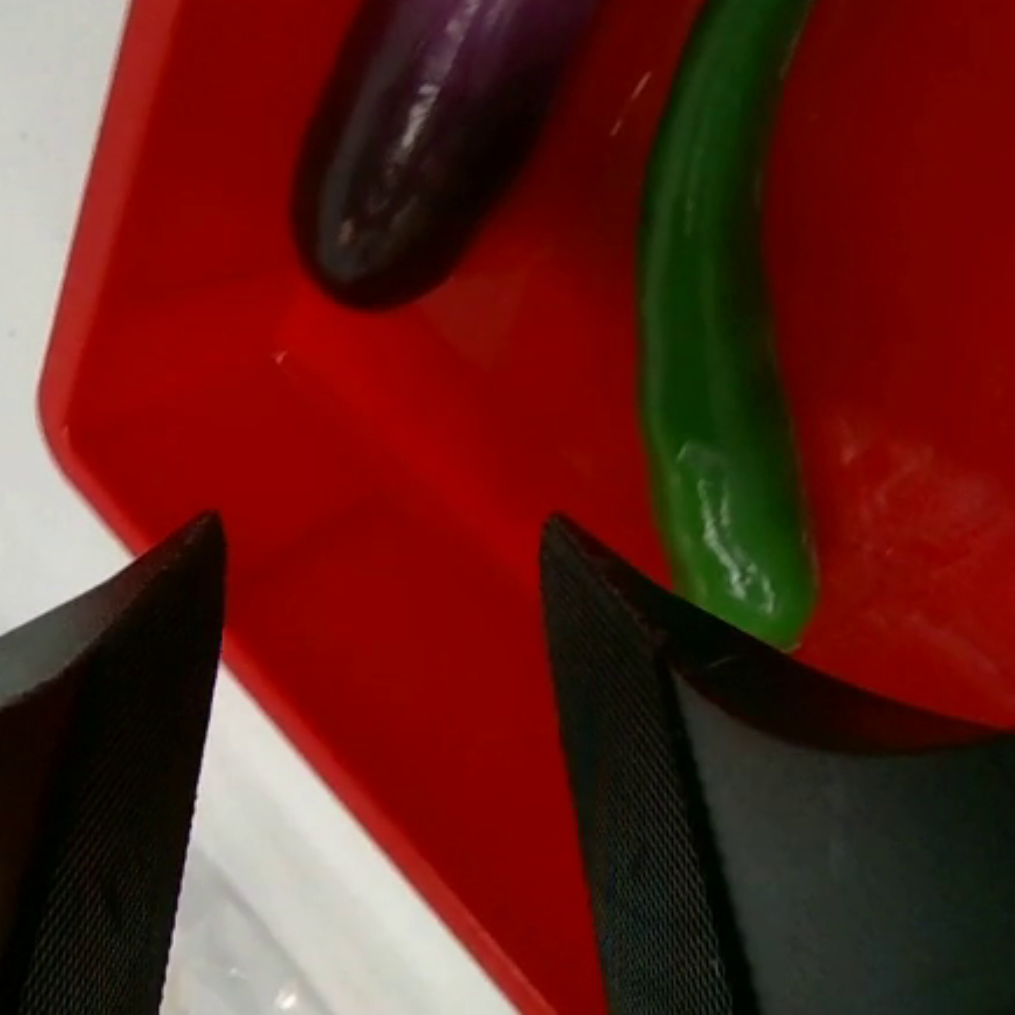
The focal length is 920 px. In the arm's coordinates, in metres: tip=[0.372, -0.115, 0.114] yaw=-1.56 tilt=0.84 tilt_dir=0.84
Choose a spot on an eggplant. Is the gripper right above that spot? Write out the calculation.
Eggplant: at (454, 68)
Going straight down, the gripper lands at: (639, 416)
Offset right in the image: about -0.031 m
Offset up in the image: about 0.077 m
Image right, in the arm's axes = (cos(yaw), sin(yaw)) = (cos(-1.56), sin(-1.56)) = (0.011, -1.000)
Image up, in the arm's axes = (-sin(yaw), cos(yaw)) = (1.000, 0.011)
Move = offset right * image right + offset up * image up = -0.031 * (0.011, -1.000) + 0.077 * (1.000, 0.011) = (0.077, 0.032) m
New position = tip + move = (0.372, -0.115) + (0.077, 0.032) = (0.449, -0.083) m
Distance to move = sqrt(0.077^2 + 0.032^2) = 0.083 m
Lined up (within 0.02 m)? 0.083 >= 0.02, so no
